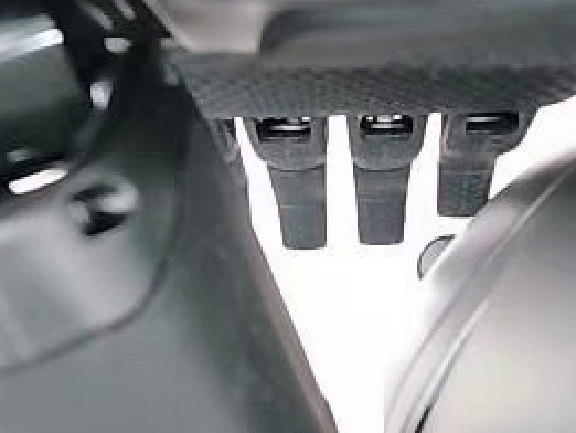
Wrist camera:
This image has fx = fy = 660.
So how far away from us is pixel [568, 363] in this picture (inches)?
3.5 inches
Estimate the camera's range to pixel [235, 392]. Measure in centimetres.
7.6 centimetres
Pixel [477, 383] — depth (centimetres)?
10.4 centimetres
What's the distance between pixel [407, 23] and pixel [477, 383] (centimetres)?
6.3 centimetres
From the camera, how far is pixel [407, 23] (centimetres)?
6.3 centimetres
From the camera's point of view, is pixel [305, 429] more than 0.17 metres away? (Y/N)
N
